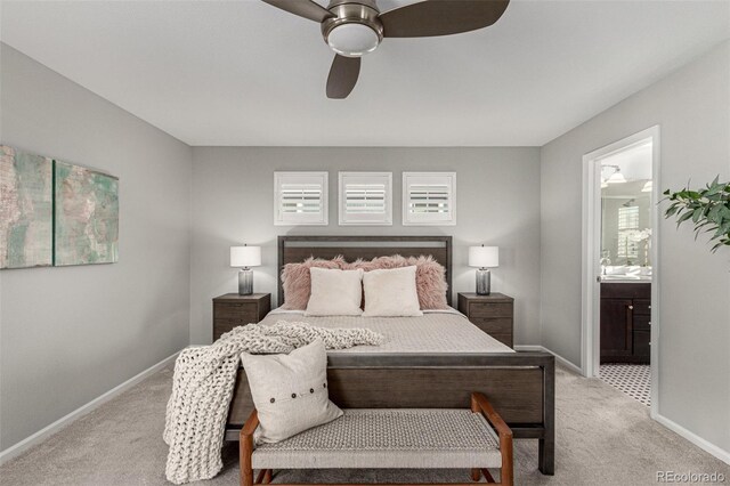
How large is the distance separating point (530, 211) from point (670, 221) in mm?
2000

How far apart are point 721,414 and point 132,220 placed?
4673mm

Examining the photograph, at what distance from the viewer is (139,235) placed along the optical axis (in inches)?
143

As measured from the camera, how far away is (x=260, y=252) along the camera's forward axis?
448 centimetres

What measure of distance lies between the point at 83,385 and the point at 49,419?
1.11 feet

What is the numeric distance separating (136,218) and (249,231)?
1.28 m

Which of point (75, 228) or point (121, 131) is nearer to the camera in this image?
point (75, 228)

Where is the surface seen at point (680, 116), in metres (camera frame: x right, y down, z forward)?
(2.16, -0.86, 2.58)

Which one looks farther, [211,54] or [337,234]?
[337,234]

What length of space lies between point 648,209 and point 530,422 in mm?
3927

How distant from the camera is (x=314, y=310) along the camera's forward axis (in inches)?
142

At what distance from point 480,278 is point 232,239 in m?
3.01

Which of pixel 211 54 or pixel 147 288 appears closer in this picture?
pixel 211 54

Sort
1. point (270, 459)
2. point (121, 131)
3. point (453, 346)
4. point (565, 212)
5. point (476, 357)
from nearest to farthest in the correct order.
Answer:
point (270, 459)
point (476, 357)
point (453, 346)
point (121, 131)
point (565, 212)

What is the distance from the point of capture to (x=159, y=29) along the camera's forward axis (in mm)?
2113

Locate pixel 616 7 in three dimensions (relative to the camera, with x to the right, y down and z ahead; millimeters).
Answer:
(1280, -1199, 1922)

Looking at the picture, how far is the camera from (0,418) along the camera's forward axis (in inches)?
88.8

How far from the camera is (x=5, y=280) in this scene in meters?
2.28

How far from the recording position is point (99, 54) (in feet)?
7.88

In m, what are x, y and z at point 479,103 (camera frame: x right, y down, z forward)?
(0.98, -1.19, 3.23)

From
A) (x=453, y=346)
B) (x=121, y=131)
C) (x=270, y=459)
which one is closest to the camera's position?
(x=270, y=459)

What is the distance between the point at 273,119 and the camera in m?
3.63

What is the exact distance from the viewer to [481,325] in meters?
4.05
